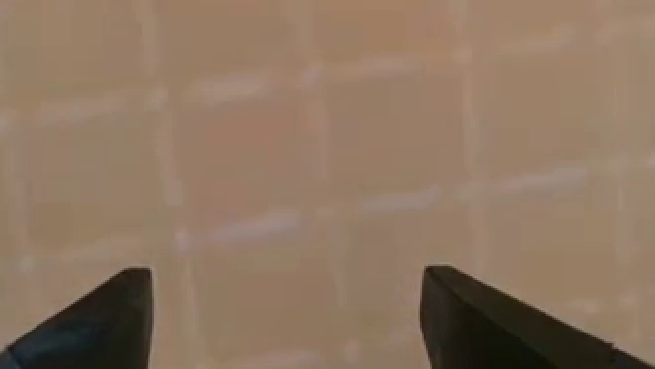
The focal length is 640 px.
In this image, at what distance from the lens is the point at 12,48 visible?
13.3cm

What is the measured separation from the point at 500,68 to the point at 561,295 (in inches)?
2.22

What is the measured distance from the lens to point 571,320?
16.5 centimetres

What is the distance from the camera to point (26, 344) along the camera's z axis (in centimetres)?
6.8

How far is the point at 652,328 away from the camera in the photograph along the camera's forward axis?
0.17 m

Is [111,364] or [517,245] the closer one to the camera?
[111,364]

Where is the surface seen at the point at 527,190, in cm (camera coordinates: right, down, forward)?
(4.6, 0.1, 15.9)

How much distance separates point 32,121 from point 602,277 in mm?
139

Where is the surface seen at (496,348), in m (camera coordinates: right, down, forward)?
(0.021, 0.021, 0.086)

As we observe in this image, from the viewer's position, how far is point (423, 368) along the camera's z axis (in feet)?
0.52

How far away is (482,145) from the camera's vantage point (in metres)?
0.16

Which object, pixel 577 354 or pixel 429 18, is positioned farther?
pixel 429 18

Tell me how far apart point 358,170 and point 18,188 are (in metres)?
0.08

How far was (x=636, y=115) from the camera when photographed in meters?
0.16

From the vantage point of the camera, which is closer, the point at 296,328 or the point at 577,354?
the point at 577,354

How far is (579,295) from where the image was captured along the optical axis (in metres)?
0.16

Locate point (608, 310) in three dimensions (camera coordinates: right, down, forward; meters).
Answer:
(0.067, 0.031, 0.166)

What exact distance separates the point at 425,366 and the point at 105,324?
3.97 inches

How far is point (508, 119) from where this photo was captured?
15.7 cm

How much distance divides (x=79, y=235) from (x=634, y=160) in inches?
5.18

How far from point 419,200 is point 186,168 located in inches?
2.15
